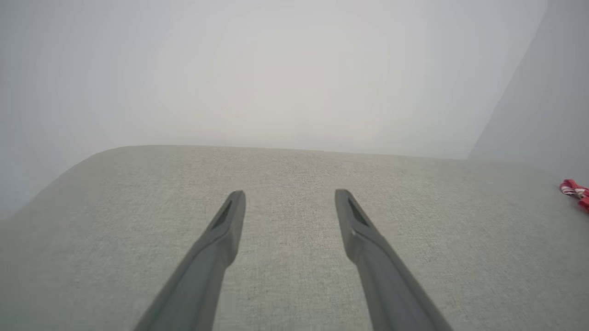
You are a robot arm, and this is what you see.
Check which of the spot at <441, 228> and the spot at <53, 291> is farther from the camera. Answer: the spot at <441, 228>
Check which of the spot at <194, 206> and the spot at <222, 238> is farther from the camera. Answer: the spot at <194, 206>
Check which of the spot at <425, 237> and the spot at <345, 290> is farther from the camera. Answer: the spot at <425, 237>
Measure how far the spot at <222, 238> and the spot at <194, 206> are from each other. (in centimetres) Answer: about 22.6 cm
